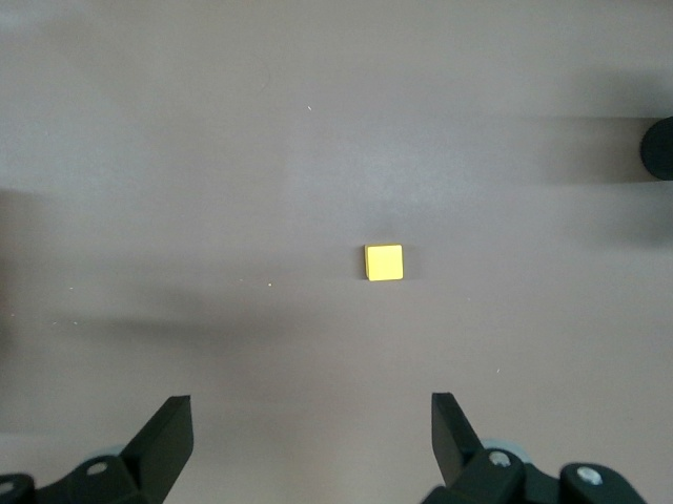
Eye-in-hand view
the point at (60,463) distance to camera = 658 mm.
viewer distance to the point at (389,216) = 628 mm.
the point at (596,35) to the point at (157,34) straight line = 655 mm.
